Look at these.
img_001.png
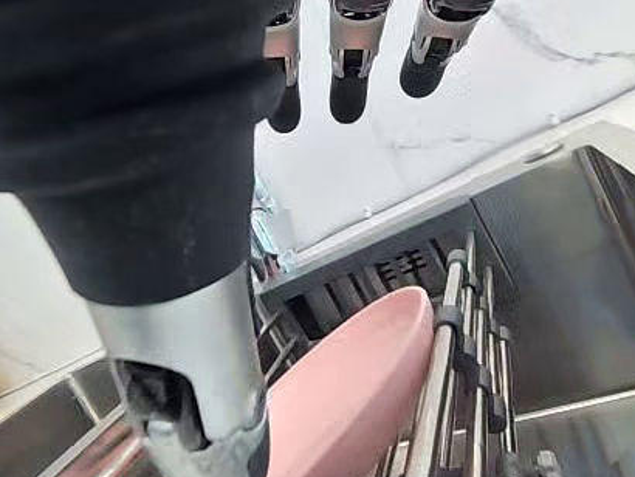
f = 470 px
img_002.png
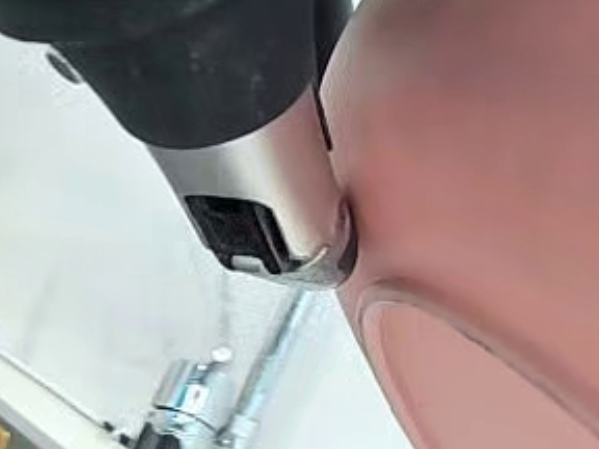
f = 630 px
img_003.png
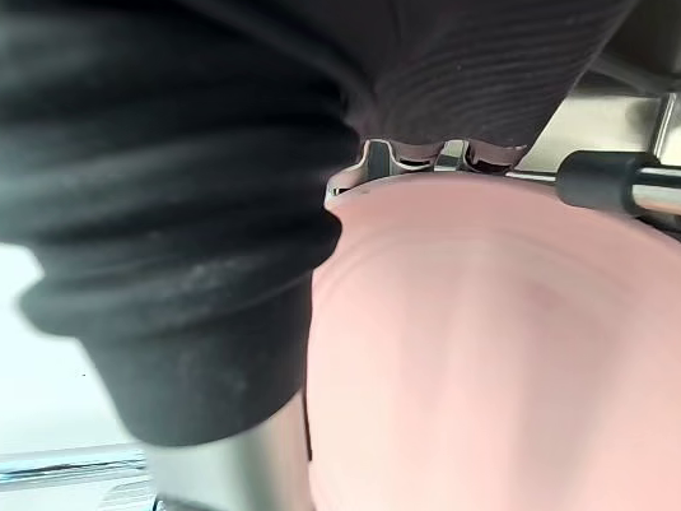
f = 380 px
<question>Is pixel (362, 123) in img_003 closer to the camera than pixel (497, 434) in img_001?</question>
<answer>yep</answer>
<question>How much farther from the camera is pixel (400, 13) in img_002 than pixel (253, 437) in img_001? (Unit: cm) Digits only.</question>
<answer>2.2</answer>
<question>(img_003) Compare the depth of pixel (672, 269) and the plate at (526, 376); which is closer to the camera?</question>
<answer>pixel (672, 269)</answer>
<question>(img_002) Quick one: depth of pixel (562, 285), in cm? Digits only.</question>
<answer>7.5</answer>
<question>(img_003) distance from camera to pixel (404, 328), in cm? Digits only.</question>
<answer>17.8</answer>
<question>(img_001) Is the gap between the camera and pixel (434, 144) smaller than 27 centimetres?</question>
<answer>nope</answer>
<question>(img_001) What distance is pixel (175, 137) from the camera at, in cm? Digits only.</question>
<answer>4.3</answer>
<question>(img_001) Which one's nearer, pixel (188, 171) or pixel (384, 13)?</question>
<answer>pixel (188, 171)</answer>
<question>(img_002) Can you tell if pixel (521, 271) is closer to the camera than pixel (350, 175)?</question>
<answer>yep</answer>
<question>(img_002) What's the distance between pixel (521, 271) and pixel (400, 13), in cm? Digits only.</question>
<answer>3.9</answer>
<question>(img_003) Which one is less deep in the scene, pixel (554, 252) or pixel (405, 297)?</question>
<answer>pixel (554, 252)</answer>
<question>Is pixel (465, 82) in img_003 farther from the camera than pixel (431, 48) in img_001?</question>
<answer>nope</answer>
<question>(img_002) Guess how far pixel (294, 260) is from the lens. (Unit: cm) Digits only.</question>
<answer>9.5</answer>
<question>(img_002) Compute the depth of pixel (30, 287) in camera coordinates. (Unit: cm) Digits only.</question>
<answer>68.7</answer>
